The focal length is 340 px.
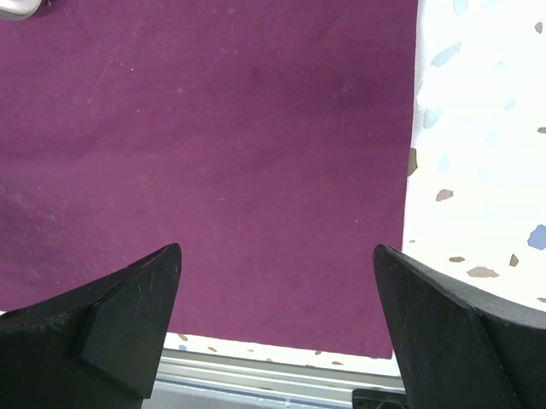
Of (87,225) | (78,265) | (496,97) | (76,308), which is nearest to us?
(76,308)

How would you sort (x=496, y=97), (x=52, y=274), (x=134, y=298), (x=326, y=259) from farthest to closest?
(x=52, y=274) > (x=326, y=259) > (x=496, y=97) > (x=134, y=298)

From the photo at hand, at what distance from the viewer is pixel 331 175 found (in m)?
0.221

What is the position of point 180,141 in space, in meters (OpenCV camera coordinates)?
(-0.068, -0.047, 0.229)

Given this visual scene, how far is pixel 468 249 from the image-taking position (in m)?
0.233

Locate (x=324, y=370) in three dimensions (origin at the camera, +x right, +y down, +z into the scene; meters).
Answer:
(0.050, 0.178, 0.371)

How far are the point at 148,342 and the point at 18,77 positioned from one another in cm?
22.3

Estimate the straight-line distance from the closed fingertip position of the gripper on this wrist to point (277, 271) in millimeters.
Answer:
143

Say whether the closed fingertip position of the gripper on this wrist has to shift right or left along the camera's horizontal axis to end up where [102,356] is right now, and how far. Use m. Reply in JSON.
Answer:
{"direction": "left", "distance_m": 0.043}

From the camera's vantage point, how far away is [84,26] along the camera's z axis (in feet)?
0.647

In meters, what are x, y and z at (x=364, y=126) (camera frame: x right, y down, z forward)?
(0.050, -0.049, 0.196)

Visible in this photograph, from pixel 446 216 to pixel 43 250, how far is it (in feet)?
1.254

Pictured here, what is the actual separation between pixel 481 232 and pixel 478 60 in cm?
11.2

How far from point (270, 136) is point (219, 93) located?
41 mm

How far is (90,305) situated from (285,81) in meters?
0.154

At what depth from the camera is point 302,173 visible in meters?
0.224

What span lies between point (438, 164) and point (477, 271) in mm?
96

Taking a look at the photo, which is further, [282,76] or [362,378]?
[362,378]

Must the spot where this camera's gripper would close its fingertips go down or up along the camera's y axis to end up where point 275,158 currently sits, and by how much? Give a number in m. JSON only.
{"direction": "up", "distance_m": 0.052}

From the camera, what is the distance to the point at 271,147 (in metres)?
0.217

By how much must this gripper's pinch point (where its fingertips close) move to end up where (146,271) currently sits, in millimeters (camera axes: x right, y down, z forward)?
(-43, 3, -39)

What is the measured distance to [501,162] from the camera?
0.193 m

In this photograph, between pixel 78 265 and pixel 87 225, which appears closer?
pixel 87 225

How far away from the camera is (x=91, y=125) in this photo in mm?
238

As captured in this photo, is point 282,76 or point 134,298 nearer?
point 134,298

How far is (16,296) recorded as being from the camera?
0.421 metres

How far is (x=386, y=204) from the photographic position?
225 millimetres
